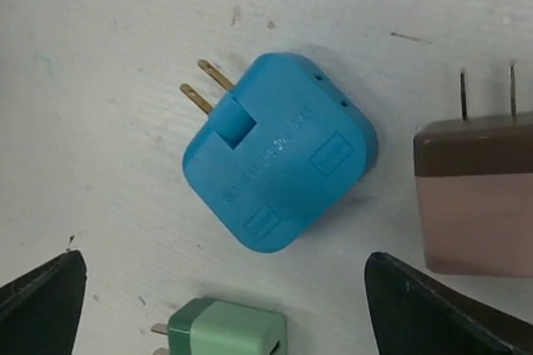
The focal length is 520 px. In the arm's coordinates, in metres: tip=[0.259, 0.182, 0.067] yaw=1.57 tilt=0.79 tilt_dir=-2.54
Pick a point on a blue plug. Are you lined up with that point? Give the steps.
Blue plug: at (280, 149)
Going straight down, the gripper lands at: (287, 225)
Error right in the image ≈ -0.002 m
Error up in the image ≈ 0.028 m
Image right, in the arm's axes = (cos(yaw), sin(yaw)) = (cos(1.57), sin(1.57)) = (0.001, 1.000)
Image up, in the arm's axes = (-sin(yaw), cos(yaw)) = (-1.000, 0.001)
Move = error right × image right + error up × image up = -0.002 × (0.001, 1.000) + 0.028 × (-1.000, 0.001) = (-0.028, -0.002) m
New position = tip + move = (0.259, 0.182) + (-0.028, -0.002) = (0.231, 0.180) m
Distance to move = √((-0.028)² + (-0.002)²) = 0.028 m
Lined up (within 0.02 m)? 0.028 ≥ 0.02, so no
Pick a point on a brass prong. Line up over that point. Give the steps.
Brass prong: at (205, 63)
Going straight down, the gripper lands at: (287, 225)
Error right in the image ≈ -0.042 m
Error up in the image ≈ 0.057 m
Image right, in the arm's axes = (cos(yaw), sin(yaw)) = (cos(1.57), sin(1.57)) = (0.001, 1.000)
Image up, in the arm's axes = (-sin(yaw), cos(yaw)) = (-1.000, 0.001)
Move = error right × image right + error up × image up = -0.042 × (0.001, 1.000) + 0.057 × (-1.000, 0.001) = (-0.057, -0.042) m
New position = tip + move = (0.259, 0.182) + (-0.057, -0.042) = (0.202, 0.140) m
Distance to move = √((-0.057)² + (-0.042)²) = 0.071 m
Lined up before moving (within 0.02 m)? 0.071 ≥ 0.02, so no
